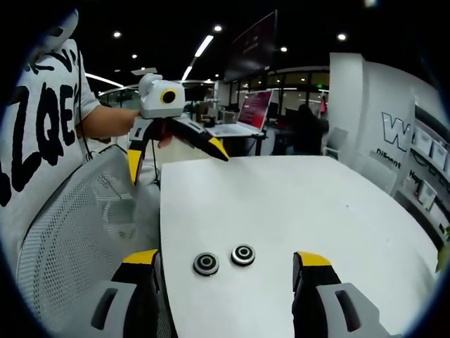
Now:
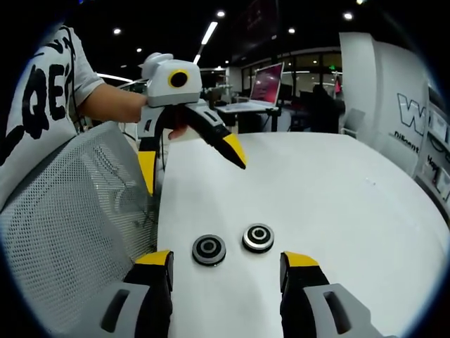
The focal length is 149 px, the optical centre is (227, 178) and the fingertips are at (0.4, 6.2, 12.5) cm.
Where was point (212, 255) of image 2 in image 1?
[209, 267]
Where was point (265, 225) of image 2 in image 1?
[248, 245]
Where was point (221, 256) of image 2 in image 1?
[215, 269]
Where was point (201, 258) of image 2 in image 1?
[200, 270]
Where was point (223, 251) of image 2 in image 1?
[217, 265]
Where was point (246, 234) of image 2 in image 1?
[234, 252]
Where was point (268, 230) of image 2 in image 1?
[251, 249]
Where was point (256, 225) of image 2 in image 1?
[241, 245]
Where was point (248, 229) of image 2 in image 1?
[235, 248]
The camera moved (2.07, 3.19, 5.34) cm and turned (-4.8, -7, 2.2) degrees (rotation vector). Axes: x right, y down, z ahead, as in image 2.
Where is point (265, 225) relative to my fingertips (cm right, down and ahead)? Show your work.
Same point in image 1: (248, 245)
Lens distortion: small
Without the rotation = (248, 245) rotated by (4.8, 7, -2.2) degrees = (268, 231)
Disparity in y = 231 - 225 = 6 px, too small to triangulate
Estimated depth ≈ 19.7 cm
Right of the camera ≈ 5.4 cm
Down from the camera ≈ 6.6 cm
From the fingertips = (right, down, depth) - fingertips = (5.4, 6.6, 19.7) - (0.4, 6.2, 12.5) = (5.0, 0.4, 7.2) cm
Would the fingertips close on that exact spot? no
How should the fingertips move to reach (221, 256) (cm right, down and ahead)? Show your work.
Same point in image 1: (215, 269)
Lens distortion: noticeable, but triangulation still works here
Without the rotation = (215, 269) rotated by (4.8, 7, -2.2) degrees = (236, 253)
Disparity in x = 236 - 221 = 15 px
Pixels from centre = 236 - 227 = 9 px
Depth = (focal length · move right - pixels from centre · move ahead) / disparity = (149 · 2.07 - 9 · 5.34) / 15 = (308.43 - 48.06) / 15 = 260.37 / 15 = 17.4 cm
Right of the camera ≈ -0.8 cm
Down from the camera ≈ 10.1 cm
From the fingertips = (right, down, depth) - fingertips = (-0.8, 10.1, 17.4) - (0.4, 6.2, 12.5) = (-1.2, 3.9, 4.9) cm
Would the fingertips close on that exact spot? no
